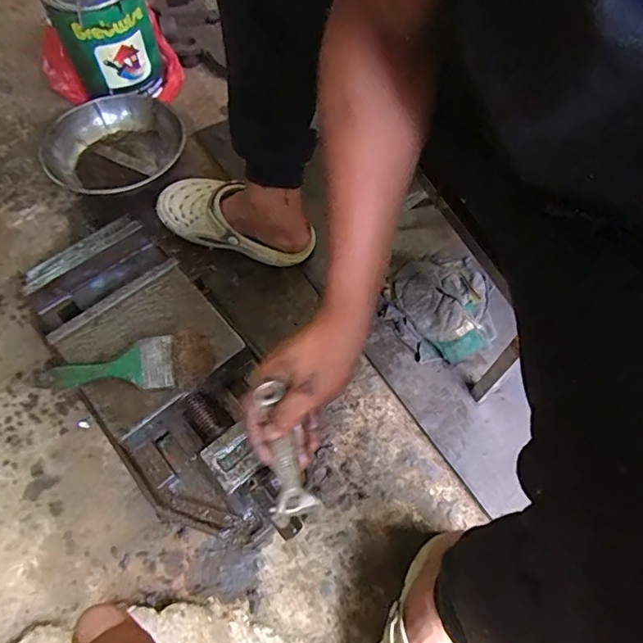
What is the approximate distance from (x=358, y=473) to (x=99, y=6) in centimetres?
87.5

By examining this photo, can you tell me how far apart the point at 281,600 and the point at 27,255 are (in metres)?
0.69

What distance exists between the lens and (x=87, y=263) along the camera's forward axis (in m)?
0.68

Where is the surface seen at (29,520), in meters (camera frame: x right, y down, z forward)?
(-0.370, 0.251, 0.628)

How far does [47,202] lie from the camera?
0.91 meters

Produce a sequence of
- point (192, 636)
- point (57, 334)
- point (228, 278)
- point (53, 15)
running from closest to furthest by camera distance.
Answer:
point (192, 636) < point (57, 334) < point (228, 278) < point (53, 15)

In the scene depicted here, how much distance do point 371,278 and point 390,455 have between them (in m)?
0.35

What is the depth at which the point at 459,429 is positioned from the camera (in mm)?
656

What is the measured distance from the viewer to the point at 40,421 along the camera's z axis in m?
0.69

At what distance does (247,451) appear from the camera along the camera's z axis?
52.9 cm

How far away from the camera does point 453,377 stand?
68.6 centimetres

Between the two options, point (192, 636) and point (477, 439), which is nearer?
point (192, 636)

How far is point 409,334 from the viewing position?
712mm

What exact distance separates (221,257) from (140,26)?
1.580 feet

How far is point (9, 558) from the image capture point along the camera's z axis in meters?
0.61

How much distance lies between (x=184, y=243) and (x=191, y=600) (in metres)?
0.53

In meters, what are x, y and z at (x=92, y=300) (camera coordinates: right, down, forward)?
(-0.335, -0.032, 0.710)

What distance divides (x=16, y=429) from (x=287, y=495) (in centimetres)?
45.9

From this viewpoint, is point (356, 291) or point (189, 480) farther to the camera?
point (189, 480)

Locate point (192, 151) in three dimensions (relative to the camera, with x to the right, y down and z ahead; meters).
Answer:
(-0.252, -0.332, 0.933)

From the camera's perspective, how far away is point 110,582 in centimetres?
59.2

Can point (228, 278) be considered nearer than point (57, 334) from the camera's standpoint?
No

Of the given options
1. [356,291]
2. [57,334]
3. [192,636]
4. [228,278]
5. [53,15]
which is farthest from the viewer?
[53,15]
